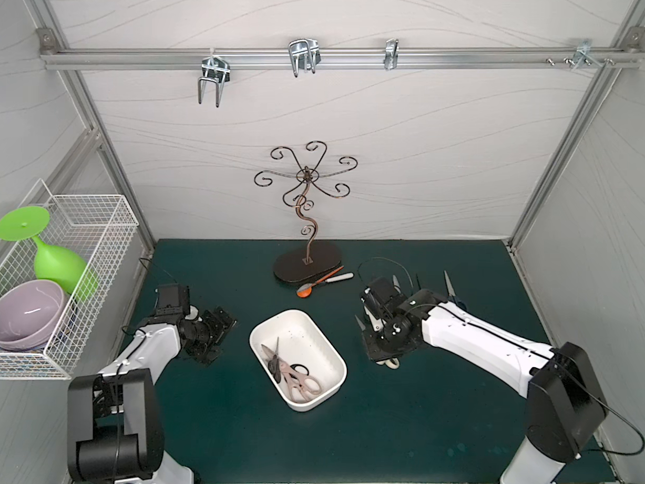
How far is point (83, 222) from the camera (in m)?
0.821
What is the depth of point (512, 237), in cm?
125.8
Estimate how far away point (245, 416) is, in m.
0.904
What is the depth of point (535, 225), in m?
1.183
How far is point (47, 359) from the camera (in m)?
0.550
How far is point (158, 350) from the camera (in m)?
0.590
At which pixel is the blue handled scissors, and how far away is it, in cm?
(451, 291), 111.5 cm
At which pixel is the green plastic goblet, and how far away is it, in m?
(66, 267), 0.642 m
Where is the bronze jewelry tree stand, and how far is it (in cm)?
(313, 262), 116.5 cm
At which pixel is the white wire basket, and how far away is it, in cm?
(30, 302), 62.4 cm
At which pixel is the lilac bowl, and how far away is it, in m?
(24, 313), 0.628 m
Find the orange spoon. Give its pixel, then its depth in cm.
(304, 291), 111.3 cm
